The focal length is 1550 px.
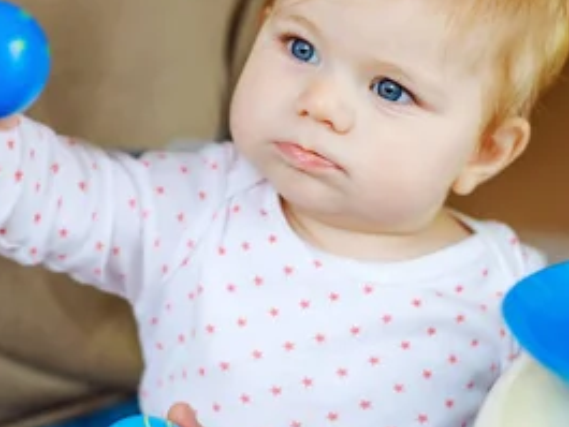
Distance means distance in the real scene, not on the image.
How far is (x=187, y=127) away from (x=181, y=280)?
25cm

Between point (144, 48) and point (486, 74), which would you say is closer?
point (486, 74)

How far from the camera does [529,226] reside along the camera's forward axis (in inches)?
93.9

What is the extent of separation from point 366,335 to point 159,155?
191 mm

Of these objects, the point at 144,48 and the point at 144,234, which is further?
the point at 144,48

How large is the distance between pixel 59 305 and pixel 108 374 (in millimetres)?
70

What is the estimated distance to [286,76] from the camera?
0.91 meters

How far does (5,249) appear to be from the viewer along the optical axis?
95 centimetres

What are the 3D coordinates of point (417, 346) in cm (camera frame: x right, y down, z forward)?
(8, 8, 92)

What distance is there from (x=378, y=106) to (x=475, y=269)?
0.13m

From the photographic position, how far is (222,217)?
0.97 meters

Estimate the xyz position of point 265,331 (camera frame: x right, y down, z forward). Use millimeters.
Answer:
(-11, 70, 922)

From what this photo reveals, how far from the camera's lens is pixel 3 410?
116 cm

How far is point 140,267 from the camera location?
98 centimetres

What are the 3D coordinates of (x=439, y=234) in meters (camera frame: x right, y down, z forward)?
(0.10, 0.01, 0.97)

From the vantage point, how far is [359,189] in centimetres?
90

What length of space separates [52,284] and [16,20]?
0.39 meters

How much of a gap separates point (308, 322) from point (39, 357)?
0.31 m

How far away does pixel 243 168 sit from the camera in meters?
0.99

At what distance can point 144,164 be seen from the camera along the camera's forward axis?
989mm

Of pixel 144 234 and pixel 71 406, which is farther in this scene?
pixel 71 406
